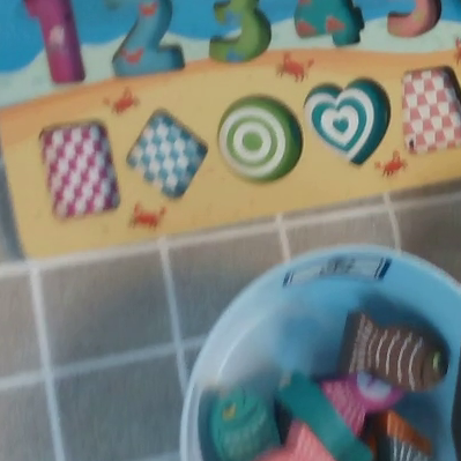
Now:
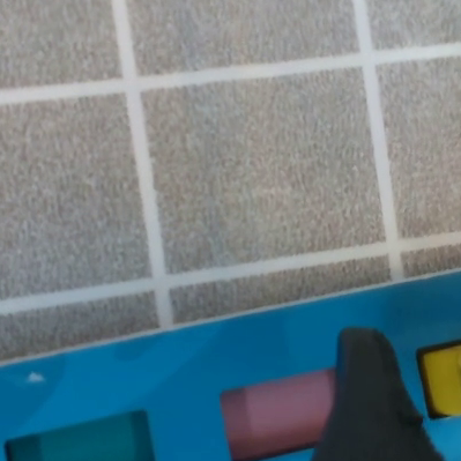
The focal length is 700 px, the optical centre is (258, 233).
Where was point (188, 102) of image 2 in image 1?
out of view
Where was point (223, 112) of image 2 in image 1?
out of view
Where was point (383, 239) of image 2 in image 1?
out of view
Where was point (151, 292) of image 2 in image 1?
out of view
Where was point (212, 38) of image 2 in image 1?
out of view
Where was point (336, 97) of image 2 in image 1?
out of view
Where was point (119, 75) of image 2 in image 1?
out of view
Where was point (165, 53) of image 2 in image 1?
out of view
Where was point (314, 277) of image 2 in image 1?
out of view
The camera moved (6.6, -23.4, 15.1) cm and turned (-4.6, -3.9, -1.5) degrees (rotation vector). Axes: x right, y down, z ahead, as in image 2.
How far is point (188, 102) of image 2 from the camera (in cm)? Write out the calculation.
Match in image 1: out of view, so can't triangulate
Estimated depth ≈ 14.2 cm
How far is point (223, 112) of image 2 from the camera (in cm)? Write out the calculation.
Match in image 1: out of view, so can't triangulate
Estimated depth ≈ 14.3 cm
